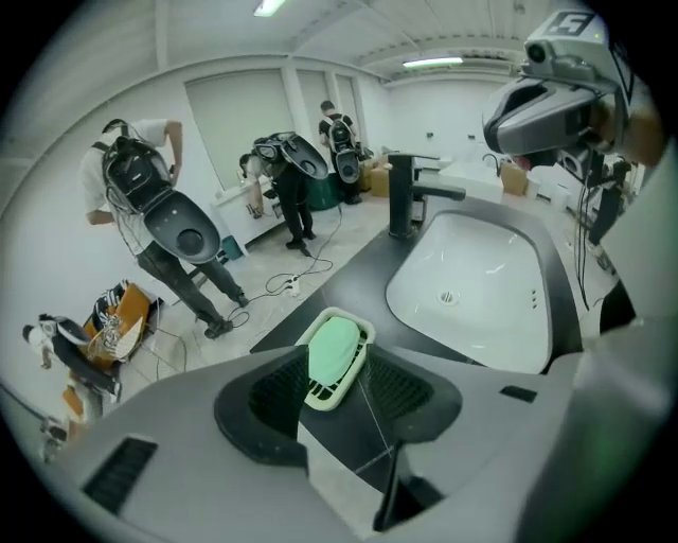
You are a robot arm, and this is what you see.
Of the soap dish seen at x=319, y=400 and the surface at x=344, y=256, which sits deeper in the scene?
The surface at x=344, y=256.
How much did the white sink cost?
Can't tell from the photo
Tell me if the surface at x=210, y=187 is beyond 100 centimetres from the camera. Reply YES or NO.
YES.
Distance of the surface at x=363, y=235 from the lens (centimeters)? Roughly is fine. Say it as you would aloud.
One hundred eighty-six centimetres.
Range to the surface at x=458, y=212 (centimeters)? Roughly is fine. Say it as you would aloud.
Forty-three centimetres.
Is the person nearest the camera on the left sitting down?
No, they're standing
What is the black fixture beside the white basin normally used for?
Running water into the sink
